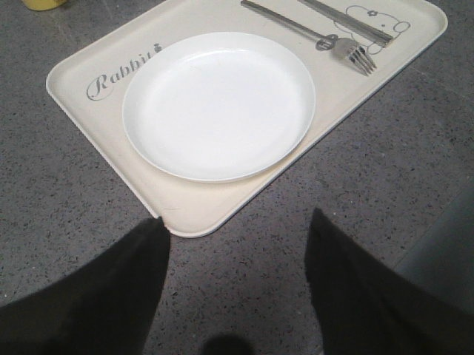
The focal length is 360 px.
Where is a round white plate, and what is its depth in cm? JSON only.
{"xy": [218, 107], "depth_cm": 36.2}
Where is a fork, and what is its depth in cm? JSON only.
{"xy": [348, 49], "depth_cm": 37.7}
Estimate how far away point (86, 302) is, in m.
0.071
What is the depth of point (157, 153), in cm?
33.5
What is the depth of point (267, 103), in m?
0.359
